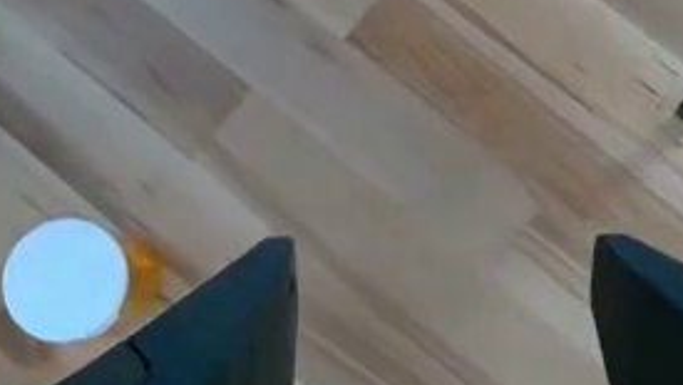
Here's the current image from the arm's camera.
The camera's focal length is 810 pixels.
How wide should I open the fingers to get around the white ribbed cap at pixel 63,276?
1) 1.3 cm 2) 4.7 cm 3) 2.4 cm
2
